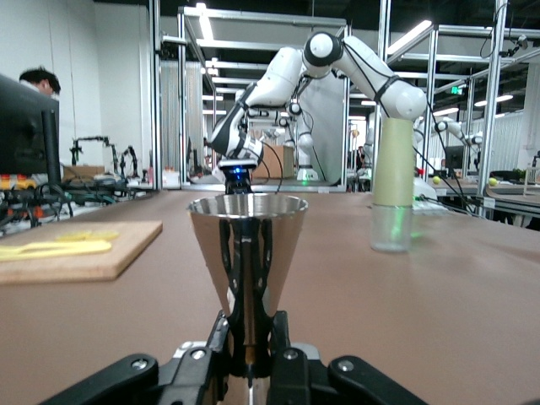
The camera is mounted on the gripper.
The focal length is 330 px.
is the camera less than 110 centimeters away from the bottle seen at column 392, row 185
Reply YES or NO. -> YES
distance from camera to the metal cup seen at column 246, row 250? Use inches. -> Approx. 4.2 inches
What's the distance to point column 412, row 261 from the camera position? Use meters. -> Approx. 0.526 meters
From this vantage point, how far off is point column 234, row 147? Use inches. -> Approx. 36.5 inches
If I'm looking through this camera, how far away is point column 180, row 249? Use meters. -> Approx. 0.578 meters
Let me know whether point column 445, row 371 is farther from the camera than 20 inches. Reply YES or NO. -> NO
